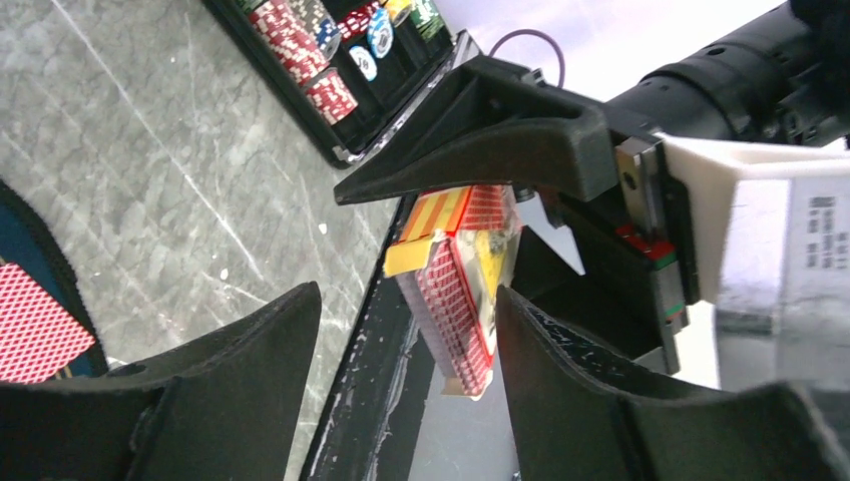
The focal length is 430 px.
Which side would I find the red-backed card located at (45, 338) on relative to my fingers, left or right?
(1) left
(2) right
(1)
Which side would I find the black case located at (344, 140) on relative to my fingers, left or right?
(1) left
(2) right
(1)
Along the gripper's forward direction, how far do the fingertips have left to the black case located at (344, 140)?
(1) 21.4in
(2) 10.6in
(2)
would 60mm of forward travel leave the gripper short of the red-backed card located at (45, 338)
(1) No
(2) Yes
(1)
